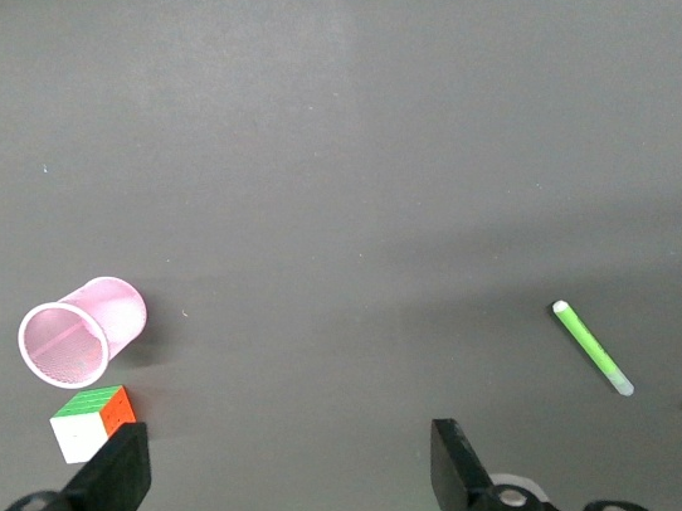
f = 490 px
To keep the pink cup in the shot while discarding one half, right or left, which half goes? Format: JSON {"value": "right"}
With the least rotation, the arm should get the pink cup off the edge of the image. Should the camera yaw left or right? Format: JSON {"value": "right"}
